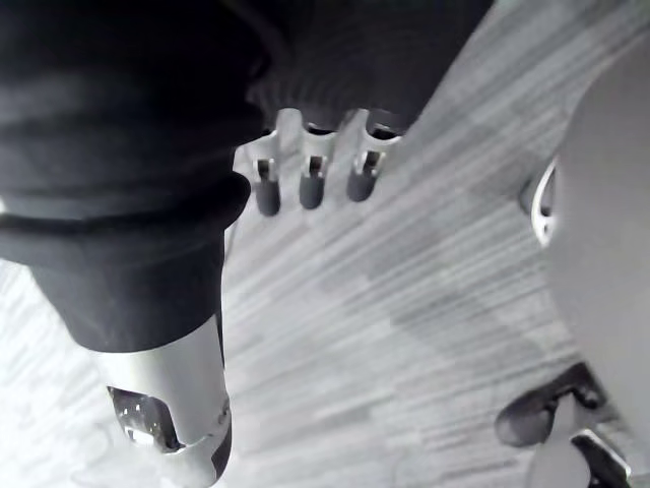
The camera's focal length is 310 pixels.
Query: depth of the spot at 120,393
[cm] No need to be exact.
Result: 6 centimetres
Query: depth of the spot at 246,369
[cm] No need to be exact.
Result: 85 centimetres
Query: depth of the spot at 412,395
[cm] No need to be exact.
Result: 62 centimetres
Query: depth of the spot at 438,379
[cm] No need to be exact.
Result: 60 centimetres
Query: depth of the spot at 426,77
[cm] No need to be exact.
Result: 7 centimetres
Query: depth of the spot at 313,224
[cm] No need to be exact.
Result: 73 centimetres
